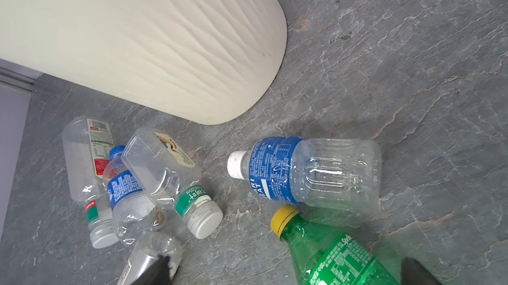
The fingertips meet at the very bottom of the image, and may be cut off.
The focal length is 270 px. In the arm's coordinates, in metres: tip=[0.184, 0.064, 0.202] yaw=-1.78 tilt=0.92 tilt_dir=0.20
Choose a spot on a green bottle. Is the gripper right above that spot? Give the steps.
Green bottle: at (345, 281)
Where the gripper would land: (376, 244)
Gap right in the picture: about -0.016 m
Gap up in the picture: about -0.023 m
Picture right, in the arm's axes = (cos(yaw), sin(yaw)) = (cos(-1.78), sin(-1.78)) = (-0.208, -0.978)
Picture up, in the arm's axes = (-sin(yaw), cos(yaw)) = (0.978, -0.208)
Move = gap right * picture right + gap up * picture up = -0.016 * (-0.208, -0.978) + (-0.023) * (0.978, -0.208) = (-0.019, 0.020) m
New position = tip + move = (0.184, 0.064) + (-0.019, 0.020) = (0.165, 0.084) m
Distance to move = sqrt((-0.019)^2 + 0.020^2) = 0.028 m
Lined up (within 0.02 m)? 0.028 >= 0.02, so no
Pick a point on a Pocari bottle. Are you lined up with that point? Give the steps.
Pocari bottle: at (321, 173)
Where the gripper would land: (376, 244)
Gap right in the picture: about -0.029 m
Gap up in the picture: about 0.056 m
Picture right, in the arm's axes = (cos(yaw), sin(yaw)) = (cos(-1.78), sin(-1.78)) = (-0.208, -0.978)
Picture up, in the arm's axes = (-sin(yaw), cos(yaw)) = (0.978, -0.208)
Move = gap right * picture right + gap up * picture up = -0.029 * (-0.208, -0.978) + 0.056 * (0.978, -0.208) = (0.061, 0.017) m
New position = tip + move = (0.184, 0.064) + (0.061, 0.017) = (0.245, 0.081) m
Distance to move = sqrt(0.061^2 + 0.017^2) = 0.063 m
Lined up (within 0.02 m)? 0.063 >= 0.02, so no
